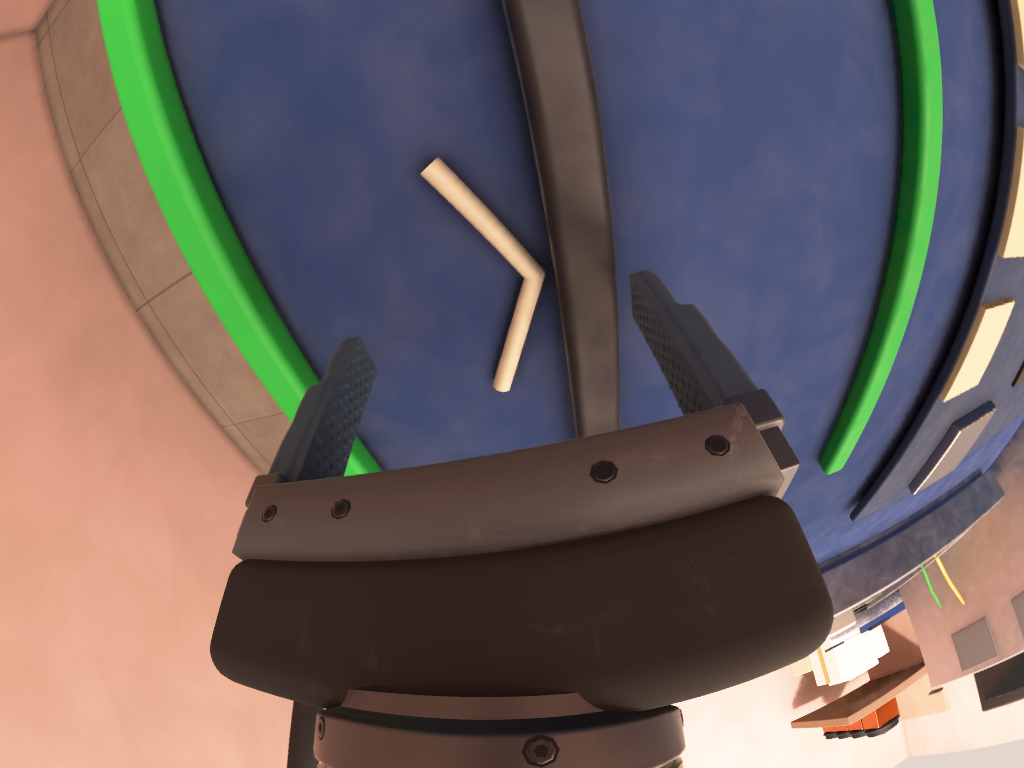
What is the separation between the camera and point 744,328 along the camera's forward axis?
0.647 feet

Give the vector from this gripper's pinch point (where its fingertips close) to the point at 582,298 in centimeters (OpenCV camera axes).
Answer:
(3.7, -1.2, 0.8)

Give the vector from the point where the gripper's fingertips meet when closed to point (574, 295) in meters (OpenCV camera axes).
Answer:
(0.034, -0.013, 0.007)

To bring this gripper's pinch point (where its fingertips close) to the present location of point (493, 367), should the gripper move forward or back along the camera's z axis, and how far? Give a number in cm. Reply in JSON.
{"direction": "forward", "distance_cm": 5.8}

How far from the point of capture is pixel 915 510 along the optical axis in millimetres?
511

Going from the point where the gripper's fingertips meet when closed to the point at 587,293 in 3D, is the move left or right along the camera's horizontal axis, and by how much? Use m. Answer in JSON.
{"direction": "right", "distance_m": 0.039}

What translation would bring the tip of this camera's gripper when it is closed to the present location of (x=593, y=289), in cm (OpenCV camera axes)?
(4.2, -1.6, 0.5)

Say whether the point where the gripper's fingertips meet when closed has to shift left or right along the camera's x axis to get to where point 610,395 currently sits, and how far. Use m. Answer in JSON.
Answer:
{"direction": "right", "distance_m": 0.058}

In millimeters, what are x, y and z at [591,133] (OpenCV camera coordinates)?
(28, -89, 116)

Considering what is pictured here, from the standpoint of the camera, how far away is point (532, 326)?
0.194m

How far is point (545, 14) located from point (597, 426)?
0.642 feet

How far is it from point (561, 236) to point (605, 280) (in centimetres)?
2.7

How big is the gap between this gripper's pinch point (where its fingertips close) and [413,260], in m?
0.052

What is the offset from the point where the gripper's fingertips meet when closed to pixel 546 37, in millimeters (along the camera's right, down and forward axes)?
(19, -91, -60)

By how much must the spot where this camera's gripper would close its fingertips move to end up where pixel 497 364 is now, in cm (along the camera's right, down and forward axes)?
(0.0, 1.4, 5.6)

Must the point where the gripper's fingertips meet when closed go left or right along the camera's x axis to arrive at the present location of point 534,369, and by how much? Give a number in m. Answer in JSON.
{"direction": "right", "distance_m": 0.020}

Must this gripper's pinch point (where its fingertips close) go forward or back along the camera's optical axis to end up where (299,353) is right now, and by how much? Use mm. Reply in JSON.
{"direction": "forward", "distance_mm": 38}

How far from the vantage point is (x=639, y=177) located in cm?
14.5

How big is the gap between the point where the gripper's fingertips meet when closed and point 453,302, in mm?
40
